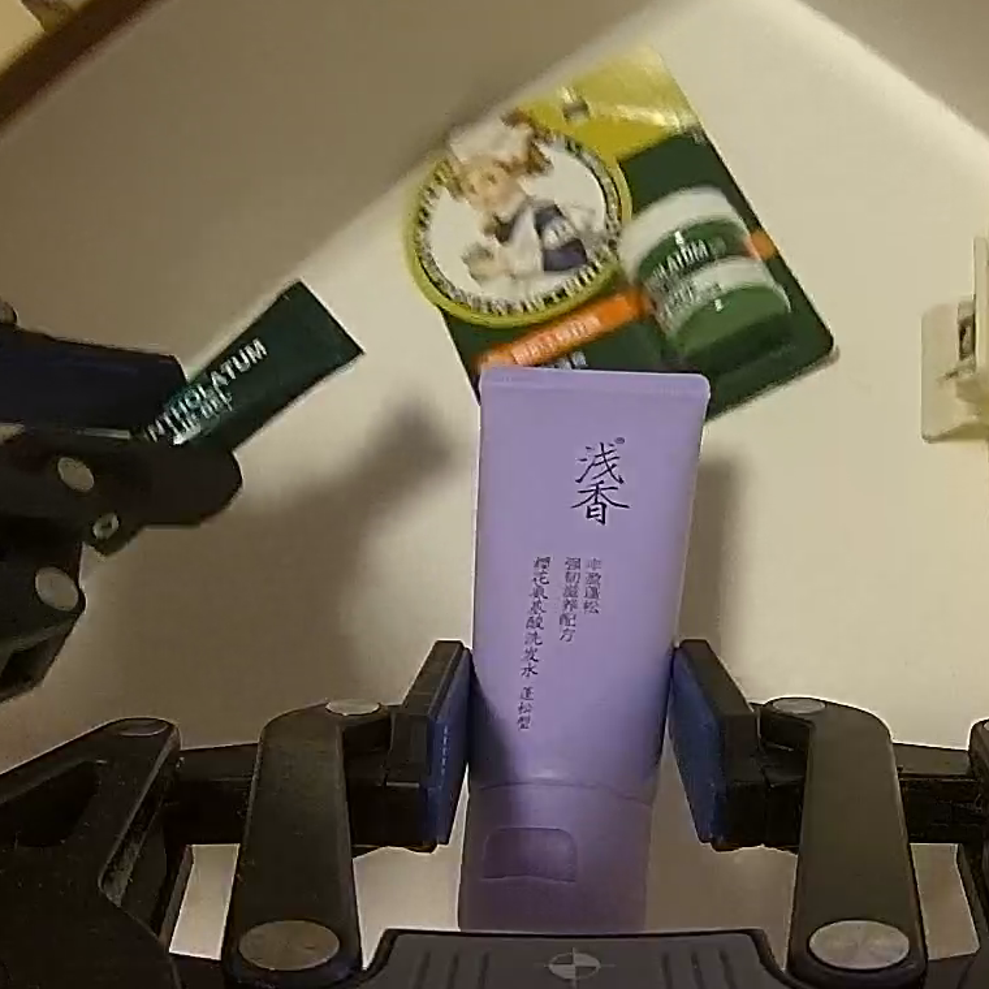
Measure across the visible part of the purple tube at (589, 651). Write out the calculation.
True size: about 2.8 cm
Edges: (470, 646), (670, 655)
Size in pixels = sqrt((670 - 470)^2 + (655 - 646)^2) = 200 px
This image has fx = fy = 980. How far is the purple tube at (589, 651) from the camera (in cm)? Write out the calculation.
Distance from the camera = focal length * true size / size in pixels = 980 * 2.8 / 200 = 13.7 cm
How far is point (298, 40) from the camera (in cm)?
22.3
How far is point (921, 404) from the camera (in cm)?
23.3
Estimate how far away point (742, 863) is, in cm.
19.9
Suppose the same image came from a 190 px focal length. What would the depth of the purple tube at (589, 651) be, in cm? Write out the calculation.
Distance from the camera = focal length * true size / size in pixels = 190 * 2.8 / 200 = 2.7 cm
